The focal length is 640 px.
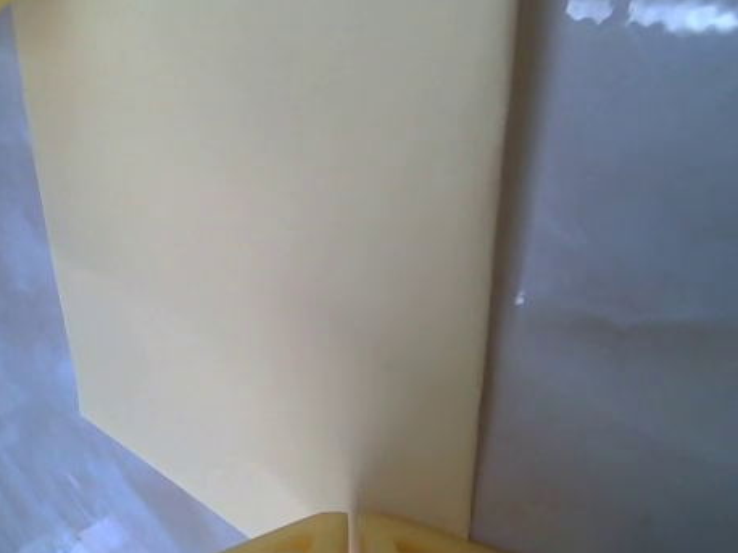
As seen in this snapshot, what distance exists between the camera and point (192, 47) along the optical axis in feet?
0.264

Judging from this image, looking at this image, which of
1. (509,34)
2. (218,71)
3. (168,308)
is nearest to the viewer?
(509,34)

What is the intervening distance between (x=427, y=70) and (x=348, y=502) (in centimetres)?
6.0

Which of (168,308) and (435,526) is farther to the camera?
(168,308)

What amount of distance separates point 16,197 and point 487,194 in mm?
107

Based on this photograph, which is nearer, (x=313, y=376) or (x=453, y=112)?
(x=453, y=112)

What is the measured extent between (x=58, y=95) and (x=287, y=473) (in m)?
0.072

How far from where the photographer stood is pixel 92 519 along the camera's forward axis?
0.161 m

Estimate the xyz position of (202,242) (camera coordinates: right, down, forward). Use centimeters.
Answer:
(-2.4, -0.5, 9.3)

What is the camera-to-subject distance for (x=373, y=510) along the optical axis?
8.7cm

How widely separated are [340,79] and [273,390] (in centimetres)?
4.6

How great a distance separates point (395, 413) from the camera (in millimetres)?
78

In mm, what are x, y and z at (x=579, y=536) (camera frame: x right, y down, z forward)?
(22, 28, 67)

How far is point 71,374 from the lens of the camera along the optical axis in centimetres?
13.9

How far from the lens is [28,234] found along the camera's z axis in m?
0.130

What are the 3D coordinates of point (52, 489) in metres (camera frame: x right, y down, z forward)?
(-0.090, 0.060, 0.174)

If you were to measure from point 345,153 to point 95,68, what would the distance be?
0.049 m

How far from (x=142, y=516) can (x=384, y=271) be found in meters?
0.101

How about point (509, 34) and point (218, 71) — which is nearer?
point (509, 34)

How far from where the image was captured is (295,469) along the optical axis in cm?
9.5

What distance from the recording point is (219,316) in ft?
0.314

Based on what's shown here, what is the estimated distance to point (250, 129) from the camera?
0.079 metres

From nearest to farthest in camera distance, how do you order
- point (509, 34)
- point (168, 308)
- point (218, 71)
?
1. point (509, 34)
2. point (218, 71)
3. point (168, 308)
